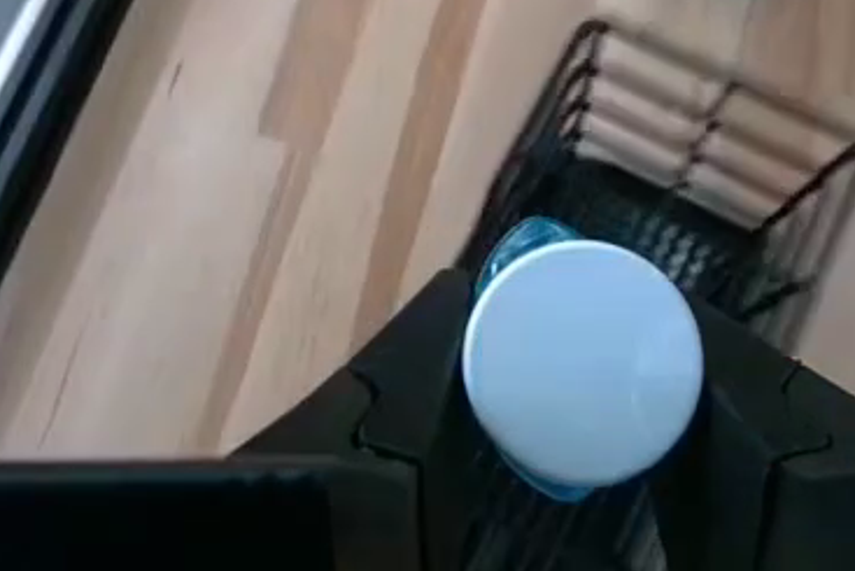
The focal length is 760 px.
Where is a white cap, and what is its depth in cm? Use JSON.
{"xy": [585, 360], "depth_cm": 7.2}
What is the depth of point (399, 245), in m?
0.265
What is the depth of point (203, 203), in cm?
27.2
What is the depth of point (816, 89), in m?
0.279
